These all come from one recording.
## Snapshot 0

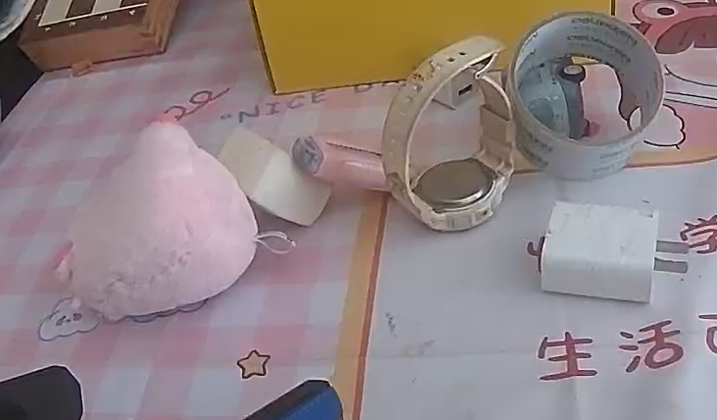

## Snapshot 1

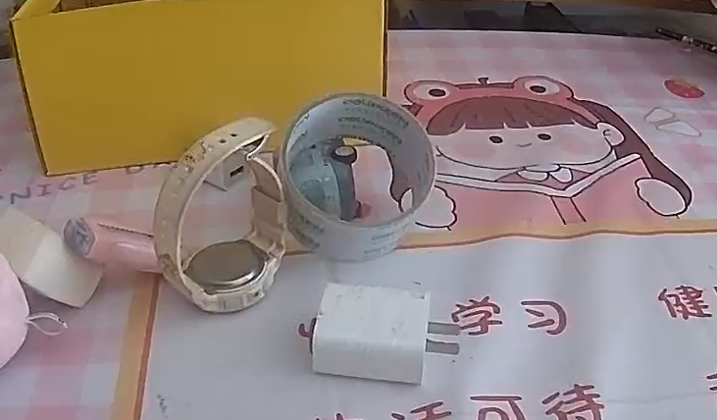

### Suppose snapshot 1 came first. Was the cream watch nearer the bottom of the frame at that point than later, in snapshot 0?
yes

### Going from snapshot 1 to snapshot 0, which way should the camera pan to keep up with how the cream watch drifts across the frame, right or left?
right

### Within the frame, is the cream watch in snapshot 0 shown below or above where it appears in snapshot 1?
above

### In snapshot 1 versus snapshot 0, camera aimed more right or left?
right

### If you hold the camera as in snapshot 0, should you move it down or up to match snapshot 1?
up

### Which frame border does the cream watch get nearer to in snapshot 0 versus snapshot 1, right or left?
right

